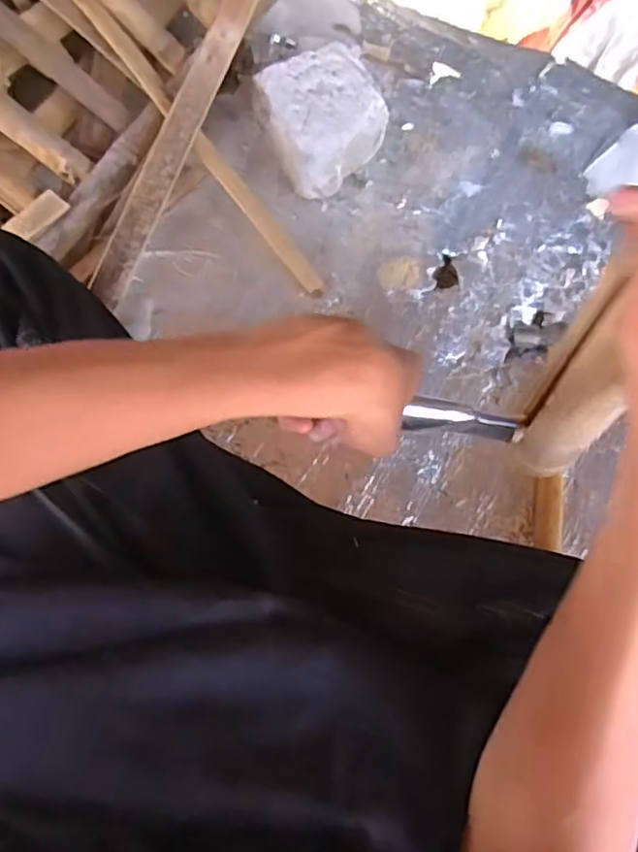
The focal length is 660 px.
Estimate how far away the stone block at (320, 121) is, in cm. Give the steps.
Endpoints: (277, 62), (338, 191)
Actual size ≈ 15.8 cm
Size in the image = √((338 - 277)² + (191 - 62)²) = 143 px
Distance = focal length · actual size / size in the image = 660 · 15.8 / 143 = 72.9 cm
